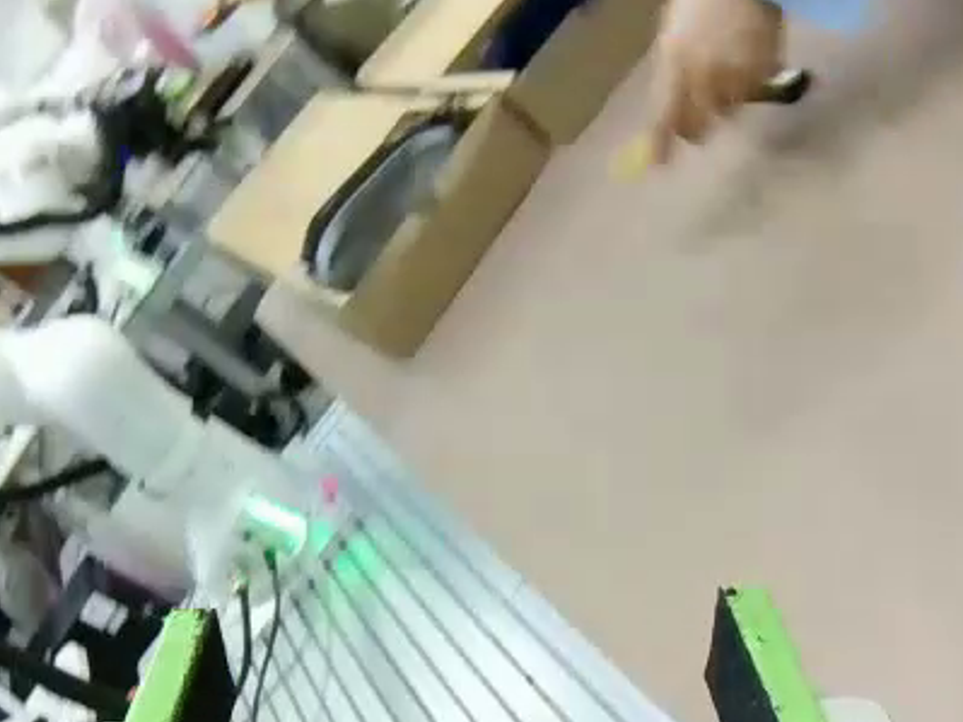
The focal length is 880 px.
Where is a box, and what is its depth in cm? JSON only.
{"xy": [406, 290], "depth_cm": 79.0}
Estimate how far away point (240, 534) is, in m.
0.999
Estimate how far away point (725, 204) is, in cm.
60.0
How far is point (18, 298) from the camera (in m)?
3.121
